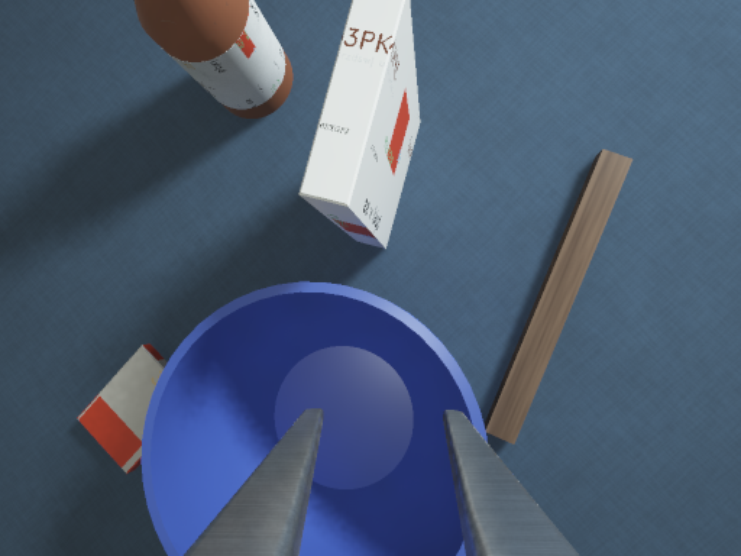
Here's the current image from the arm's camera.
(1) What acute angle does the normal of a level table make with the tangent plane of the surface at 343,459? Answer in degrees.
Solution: 90
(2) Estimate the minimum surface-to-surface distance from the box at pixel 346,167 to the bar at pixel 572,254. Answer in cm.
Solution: 8.7
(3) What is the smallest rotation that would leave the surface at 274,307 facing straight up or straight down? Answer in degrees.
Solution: 80
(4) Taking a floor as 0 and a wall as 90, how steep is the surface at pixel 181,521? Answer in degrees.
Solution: 86
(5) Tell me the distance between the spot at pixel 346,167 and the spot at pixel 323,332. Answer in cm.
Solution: 12.7
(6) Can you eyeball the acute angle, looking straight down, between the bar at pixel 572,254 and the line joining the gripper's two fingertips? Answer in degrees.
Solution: 68
